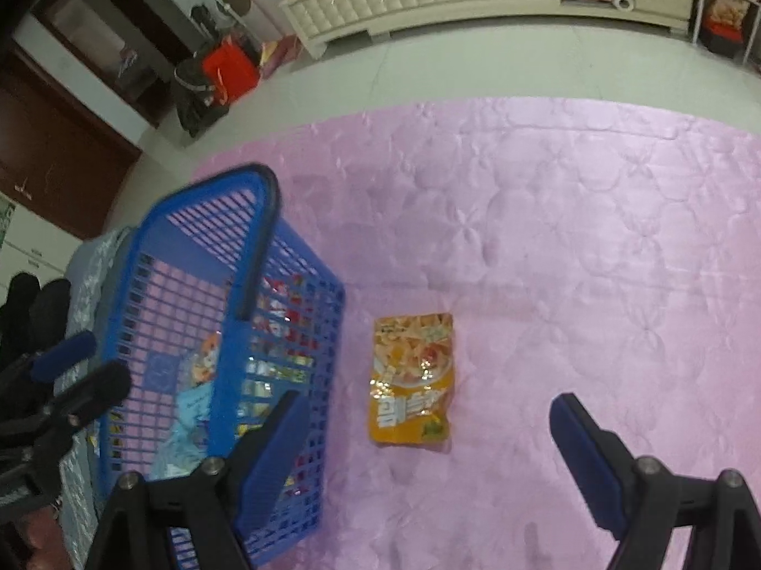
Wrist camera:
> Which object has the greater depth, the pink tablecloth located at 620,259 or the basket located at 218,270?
The basket
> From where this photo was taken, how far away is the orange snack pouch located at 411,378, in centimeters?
23.1 centimeters
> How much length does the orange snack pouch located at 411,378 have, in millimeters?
94 millimeters
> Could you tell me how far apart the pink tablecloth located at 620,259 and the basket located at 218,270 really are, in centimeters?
34.7 centimeters
